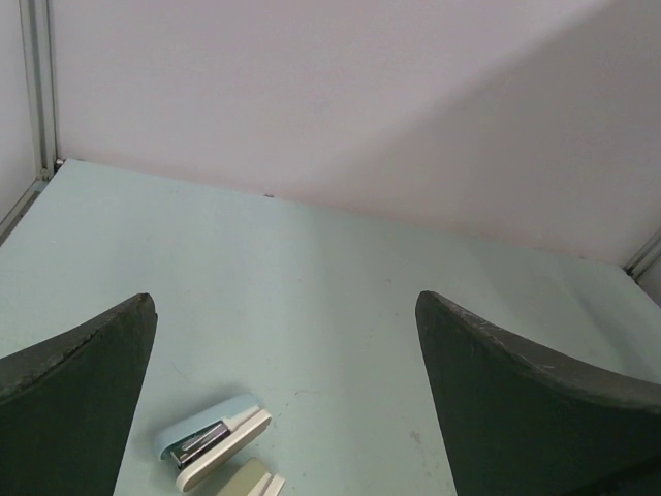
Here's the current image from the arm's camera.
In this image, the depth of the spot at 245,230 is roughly 68.1 cm.
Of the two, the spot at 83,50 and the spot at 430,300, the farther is the spot at 83,50.
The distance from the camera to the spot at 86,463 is 9.5 cm.
